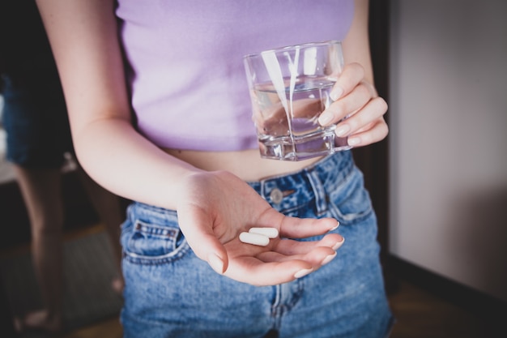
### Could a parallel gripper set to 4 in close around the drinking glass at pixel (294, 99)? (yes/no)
Yes.

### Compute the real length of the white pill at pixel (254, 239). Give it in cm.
2.3 cm.

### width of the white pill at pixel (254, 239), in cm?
0.8 cm.

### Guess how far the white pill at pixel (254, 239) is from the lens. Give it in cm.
49.3 cm.

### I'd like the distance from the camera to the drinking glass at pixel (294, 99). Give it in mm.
522 mm.

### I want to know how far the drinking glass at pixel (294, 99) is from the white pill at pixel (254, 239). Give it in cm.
12.0 cm.

